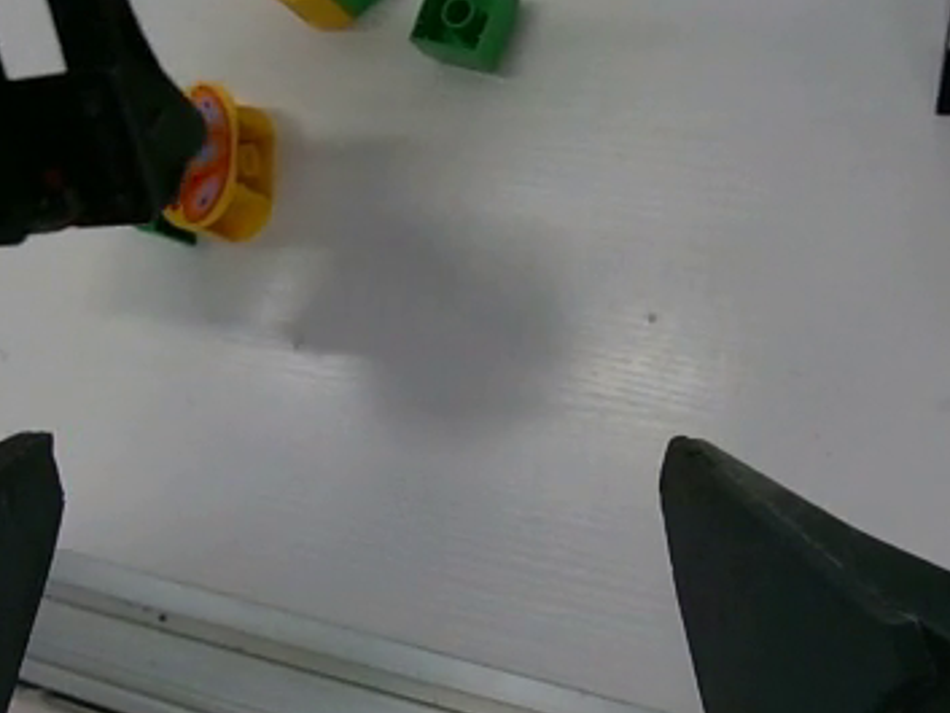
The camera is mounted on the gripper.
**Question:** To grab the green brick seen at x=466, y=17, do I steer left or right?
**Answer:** right

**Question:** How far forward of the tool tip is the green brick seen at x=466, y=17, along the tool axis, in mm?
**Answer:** roughly 284 millimeters

